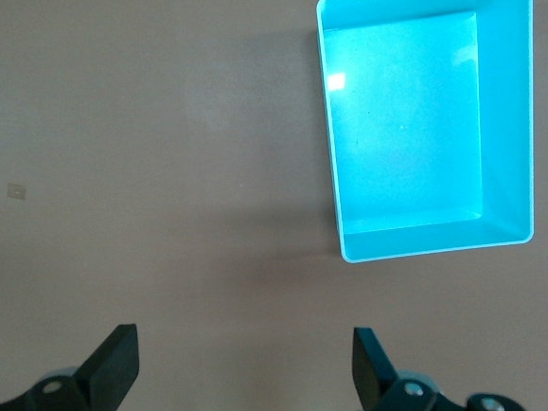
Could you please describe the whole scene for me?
The view looks down on a plain greyish-brown surface with a bright blue, rectangular, empty container at the upper right. Two dark gripper fingers reach in from the bottom corners, and there is a small faint rectangular mark on the surface at the left.
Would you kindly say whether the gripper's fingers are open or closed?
The gripper's fingers appear to be open, with a gap between them.
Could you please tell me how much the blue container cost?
I'm sorry, but the photo can't tell me what the blue container cost.
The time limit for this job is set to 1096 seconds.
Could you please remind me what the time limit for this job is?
The time limit for this job is 1096 seconds.
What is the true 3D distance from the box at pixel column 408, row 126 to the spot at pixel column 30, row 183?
57.3 cm
